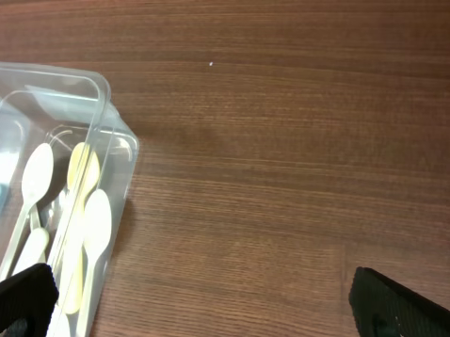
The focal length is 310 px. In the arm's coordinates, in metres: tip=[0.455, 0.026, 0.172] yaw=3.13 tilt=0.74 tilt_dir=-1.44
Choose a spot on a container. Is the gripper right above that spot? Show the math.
Container: pixel (13, 106)
Going straight down, the gripper lands at: (230, 268)
Gap right in the picture: about -0.202 m
Gap up in the picture: about 0.147 m
Picture right, in the arm's axes = (cos(yaw), sin(yaw)) = (cos(3.13), sin(3.13)) = (-1.000, 0.012)
Picture up, in the arm's axes = (-sin(yaw), cos(yaw)) = (-0.012, -1.000)
Move = gap right * picture right + gap up * picture up = -0.202 * (-1.000, 0.012) + 0.147 * (-0.012, -1.000) = (0.200, -0.149) m
Goal = tip + move = (0.455, 0.026) + (0.200, -0.149) = (0.655, -0.123) m
Length of the move = sqrt(0.200^2 + (-0.149)^2) = 0.249 m
Lined up (within 0.02 m)? 0.249 >= 0.02, so no
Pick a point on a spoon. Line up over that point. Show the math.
Spoon: pixel (37, 178)
Going straight down, the gripper lands at: (230, 268)
Gap right in the picture: about -0.190 m
Gap up in the picture: about 0.084 m
Picture right, in the arm's axes = (cos(yaw), sin(yaw)) = (cos(3.13), sin(3.13)) = (-1.000, 0.012)
Picture up, in the arm's axes = (-sin(yaw), cos(yaw)) = (-0.012, -1.000)
Move = gap right * picture right + gap up * picture up = -0.190 * (-1.000, 0.012) + 0.084 * (-0.012, -1.000) = (0.189, -0.086) m
Goal = tip + move = (0.455, 0.026) + (0.189, -0.086) = (0.644, -0.060) m
Length of the move = sqrt(0.189^2 + (-0.086)^2) = 0.208 m
Already lined up (within 0.02 m)? 0.208 >= 0.02, so no
